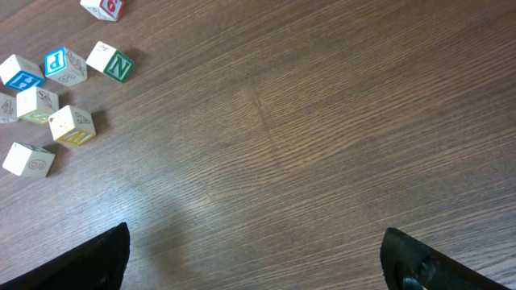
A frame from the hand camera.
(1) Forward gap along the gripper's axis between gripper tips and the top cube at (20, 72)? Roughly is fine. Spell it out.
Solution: Two hundred fifty-two millimetres.
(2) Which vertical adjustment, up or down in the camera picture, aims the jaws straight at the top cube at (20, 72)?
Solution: Up.
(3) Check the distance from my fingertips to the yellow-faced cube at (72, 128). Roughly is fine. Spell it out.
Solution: Two hundred seventy millimetres.
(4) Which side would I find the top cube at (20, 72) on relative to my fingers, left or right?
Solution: Left.
